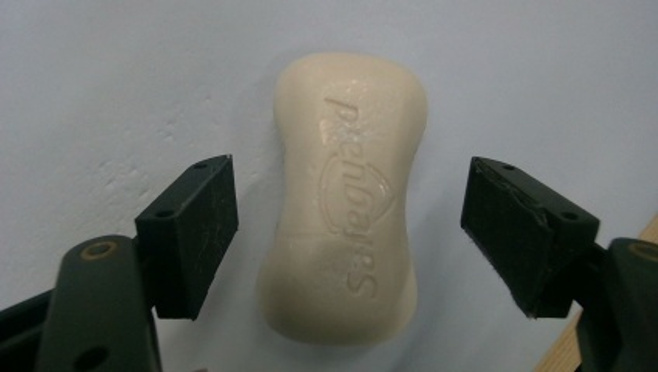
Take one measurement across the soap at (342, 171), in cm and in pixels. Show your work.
Actual span ~ 9.0 cm
Edges: (333, 344), (349, 55)
Span in the image = sqrt((349 - 333)**2 + (344 - 55)**2) = 289 px
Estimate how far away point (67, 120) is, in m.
0.12
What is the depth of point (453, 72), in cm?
13.7
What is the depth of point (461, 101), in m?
0.14
